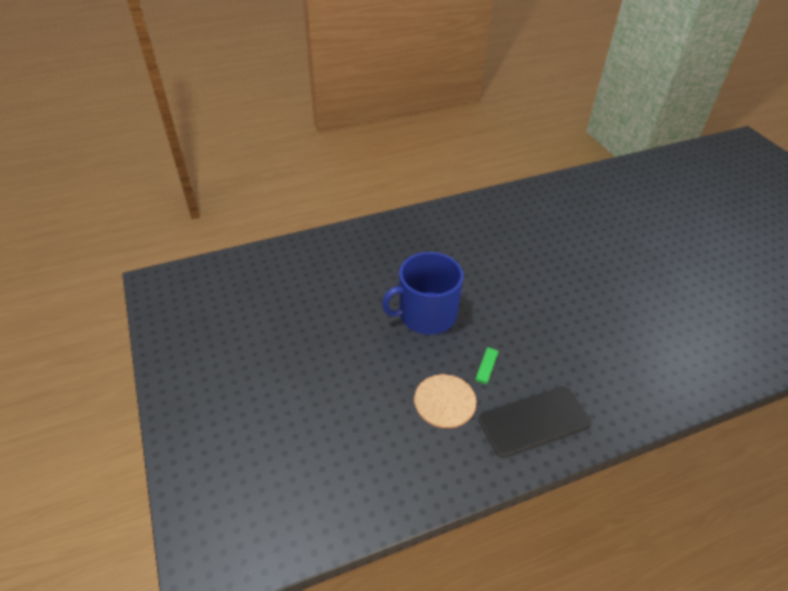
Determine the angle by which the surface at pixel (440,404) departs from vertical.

90 degrees

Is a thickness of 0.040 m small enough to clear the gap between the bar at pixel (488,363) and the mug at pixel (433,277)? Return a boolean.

true

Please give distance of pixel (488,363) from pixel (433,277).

0.175 m

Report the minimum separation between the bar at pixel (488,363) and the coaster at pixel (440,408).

0.016 m

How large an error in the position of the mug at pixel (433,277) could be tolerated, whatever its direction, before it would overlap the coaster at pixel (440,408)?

0.082 m

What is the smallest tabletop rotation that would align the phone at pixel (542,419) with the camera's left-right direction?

20 degrees

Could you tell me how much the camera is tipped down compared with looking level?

46 degrees

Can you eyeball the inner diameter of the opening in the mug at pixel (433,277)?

0.090 m

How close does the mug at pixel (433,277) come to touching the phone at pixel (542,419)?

0.159 m

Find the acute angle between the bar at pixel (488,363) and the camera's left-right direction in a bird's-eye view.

68 degrees

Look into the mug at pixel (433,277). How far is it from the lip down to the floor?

0.086 m

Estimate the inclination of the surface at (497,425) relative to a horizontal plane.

0 degrees

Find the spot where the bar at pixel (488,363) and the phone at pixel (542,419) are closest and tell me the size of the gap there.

0.045 m

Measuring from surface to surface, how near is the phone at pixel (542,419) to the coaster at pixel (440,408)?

0.009 m

